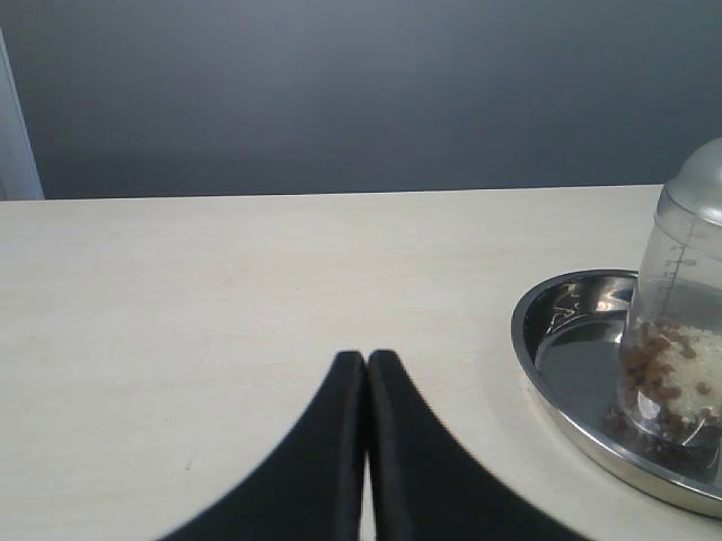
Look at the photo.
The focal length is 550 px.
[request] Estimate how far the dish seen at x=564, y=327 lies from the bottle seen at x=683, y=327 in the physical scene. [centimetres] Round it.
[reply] 13 centimetres
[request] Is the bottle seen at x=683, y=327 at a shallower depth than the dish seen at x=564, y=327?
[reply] yes
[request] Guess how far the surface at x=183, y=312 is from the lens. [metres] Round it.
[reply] 0.47 metres
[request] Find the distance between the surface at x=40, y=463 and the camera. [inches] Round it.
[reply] 13 inches
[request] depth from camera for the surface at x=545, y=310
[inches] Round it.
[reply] 18 inches
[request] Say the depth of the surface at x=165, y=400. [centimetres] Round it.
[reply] 38 centimetres
